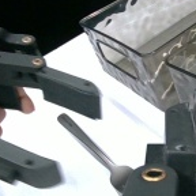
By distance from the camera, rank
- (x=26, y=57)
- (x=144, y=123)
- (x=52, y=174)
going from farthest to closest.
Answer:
(x=144, y=123)
(x=26, y=57)
(x=52, y=174)

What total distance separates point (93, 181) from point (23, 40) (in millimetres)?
146

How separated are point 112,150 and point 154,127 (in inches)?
1.95

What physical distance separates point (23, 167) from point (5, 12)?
0.87 m

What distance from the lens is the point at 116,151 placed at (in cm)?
30.2

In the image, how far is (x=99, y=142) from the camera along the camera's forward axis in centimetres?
32.3

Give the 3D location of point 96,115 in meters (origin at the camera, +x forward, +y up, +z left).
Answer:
(0.187, -0.011, 0.000)

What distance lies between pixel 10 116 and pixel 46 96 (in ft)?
0.84

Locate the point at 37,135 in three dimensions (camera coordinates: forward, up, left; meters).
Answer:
(0.381, -0.046, 0.070)

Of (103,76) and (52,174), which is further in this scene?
(103,76)

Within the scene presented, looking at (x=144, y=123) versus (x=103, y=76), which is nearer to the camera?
(x=144, y=123)

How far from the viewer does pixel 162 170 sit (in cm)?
6.7

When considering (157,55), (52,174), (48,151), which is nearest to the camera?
(52,174)

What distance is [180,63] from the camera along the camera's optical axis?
0.28 m

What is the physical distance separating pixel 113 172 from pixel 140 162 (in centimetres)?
2.7

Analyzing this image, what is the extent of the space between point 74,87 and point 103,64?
0.738 ft

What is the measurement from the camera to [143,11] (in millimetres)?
424

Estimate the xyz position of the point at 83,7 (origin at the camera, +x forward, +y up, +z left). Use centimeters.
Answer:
(106.7, 31.4, 4.4)

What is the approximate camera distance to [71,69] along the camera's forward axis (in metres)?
0.47

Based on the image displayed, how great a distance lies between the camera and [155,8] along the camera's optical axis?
432mm

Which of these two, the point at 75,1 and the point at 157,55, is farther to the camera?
the point at 75,1

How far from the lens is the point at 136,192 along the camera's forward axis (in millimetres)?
62

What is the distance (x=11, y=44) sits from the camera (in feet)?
0.69
